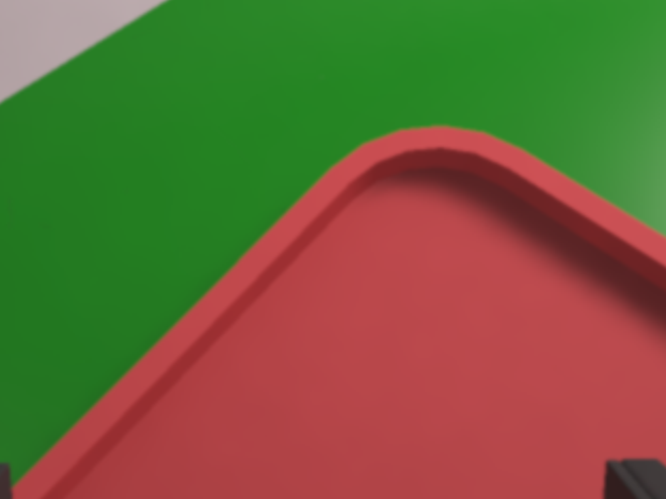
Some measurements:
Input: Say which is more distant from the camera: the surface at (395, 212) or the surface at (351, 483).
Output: surface at (395, 212)
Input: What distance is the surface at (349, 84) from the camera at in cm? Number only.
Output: 21.0
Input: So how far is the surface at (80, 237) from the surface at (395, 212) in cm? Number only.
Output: 9.0
